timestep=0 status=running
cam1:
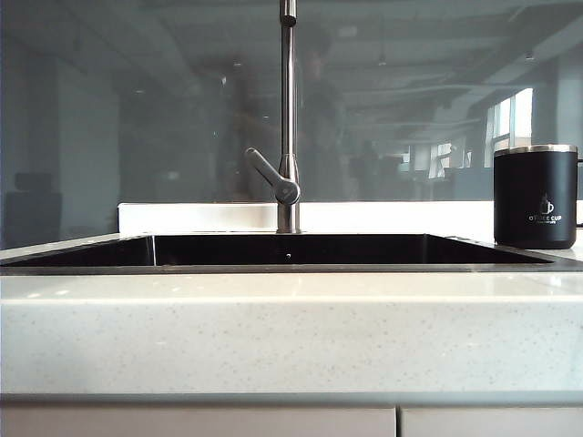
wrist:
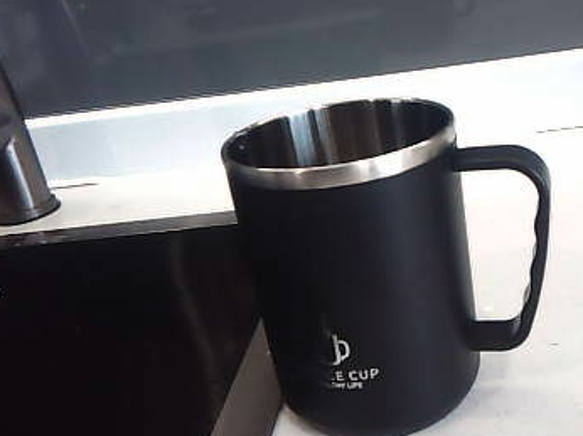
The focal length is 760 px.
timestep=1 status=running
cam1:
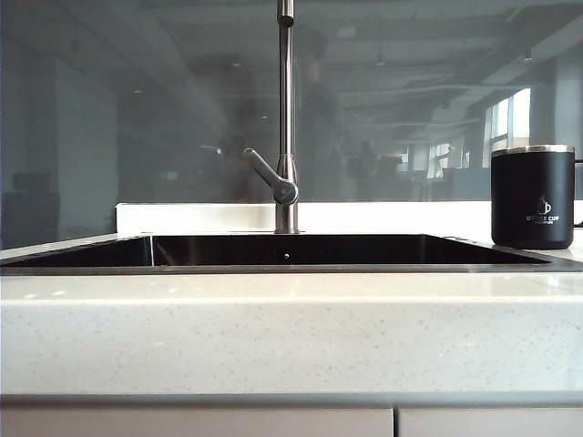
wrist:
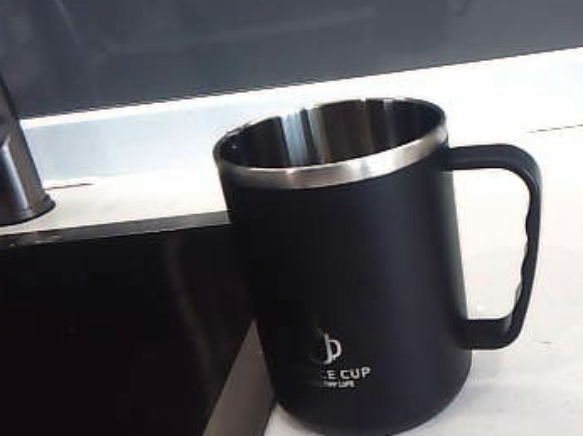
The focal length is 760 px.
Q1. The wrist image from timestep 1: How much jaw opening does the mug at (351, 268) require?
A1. 10.6 cm

